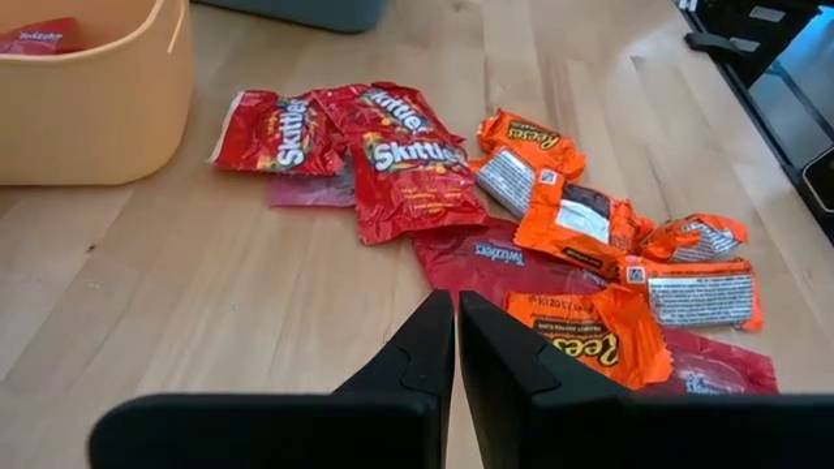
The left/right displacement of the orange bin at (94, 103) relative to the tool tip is 0.143 m to the left.
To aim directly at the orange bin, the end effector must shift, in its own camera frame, up.
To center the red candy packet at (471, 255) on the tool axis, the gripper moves 0.015 m to the right and 0.026 m down.
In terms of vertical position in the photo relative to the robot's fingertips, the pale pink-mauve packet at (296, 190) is further up.
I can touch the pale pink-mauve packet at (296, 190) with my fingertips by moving 0.078 m to the left, 0.002 m up and 0.127 m forward.
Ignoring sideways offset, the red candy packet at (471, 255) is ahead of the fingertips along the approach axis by 0.102 m.
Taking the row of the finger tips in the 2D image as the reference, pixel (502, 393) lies below it.
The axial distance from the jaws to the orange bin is 0.081 m.
